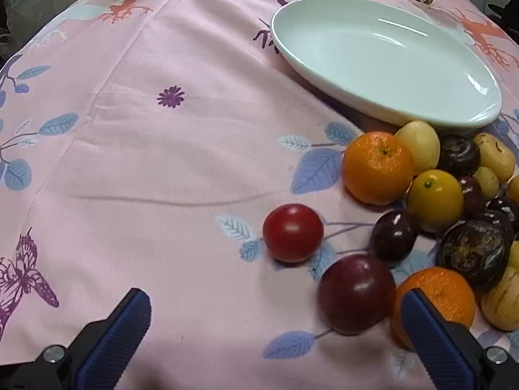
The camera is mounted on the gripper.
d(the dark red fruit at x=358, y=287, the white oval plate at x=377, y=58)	26.8 centimetres
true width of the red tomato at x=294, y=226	3.2 centimetres
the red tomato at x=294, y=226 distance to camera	15.7 centimetres
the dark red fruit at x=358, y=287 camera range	13.2 centimetres
